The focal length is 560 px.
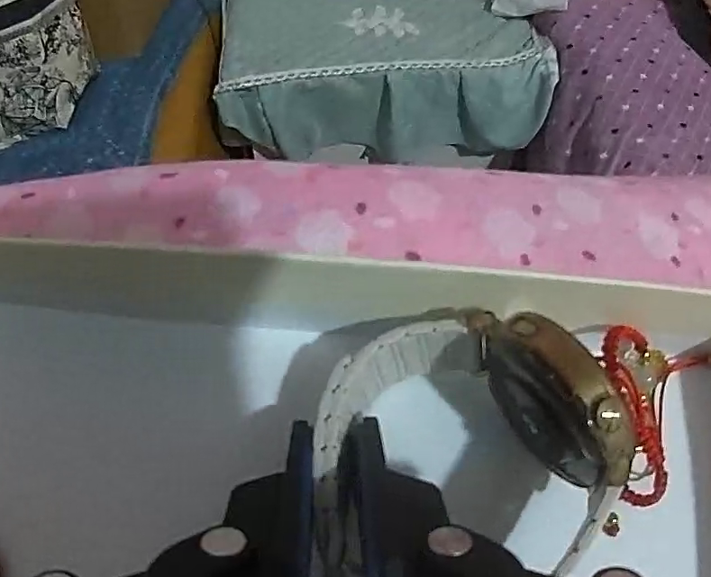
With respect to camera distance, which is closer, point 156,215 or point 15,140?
point 156,215

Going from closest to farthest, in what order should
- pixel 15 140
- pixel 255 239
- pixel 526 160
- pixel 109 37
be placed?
1. pixel 255 239
2. pixel 15 140
3. pixel 109 37
4. pixel 526 160

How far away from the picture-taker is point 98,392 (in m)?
0.14

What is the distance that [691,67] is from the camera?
62.6 centimetres

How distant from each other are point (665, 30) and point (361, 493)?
2.818 ft

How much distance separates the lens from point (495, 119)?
2.361 feet

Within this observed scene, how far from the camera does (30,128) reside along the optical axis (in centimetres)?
55.8

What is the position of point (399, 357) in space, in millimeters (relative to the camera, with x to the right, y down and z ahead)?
(10, 16, 130)

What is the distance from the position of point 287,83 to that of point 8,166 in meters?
0.36

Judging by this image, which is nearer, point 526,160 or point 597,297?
point 597,297

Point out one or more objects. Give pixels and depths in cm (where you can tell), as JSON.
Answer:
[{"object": "gold-cased watch", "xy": [560, 410], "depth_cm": 10.1}, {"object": "red braided bracelet", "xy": [652, 437]}]

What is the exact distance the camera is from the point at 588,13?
2.204 ft

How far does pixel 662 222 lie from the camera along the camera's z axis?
16.2 cm

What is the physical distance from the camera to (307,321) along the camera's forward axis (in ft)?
0.46

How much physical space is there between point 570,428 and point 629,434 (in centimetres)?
1.2

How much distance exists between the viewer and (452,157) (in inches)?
31.43

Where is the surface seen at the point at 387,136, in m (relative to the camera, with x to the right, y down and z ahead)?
(0.045, -0.210, 0.747)

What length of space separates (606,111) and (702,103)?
0.15 metres
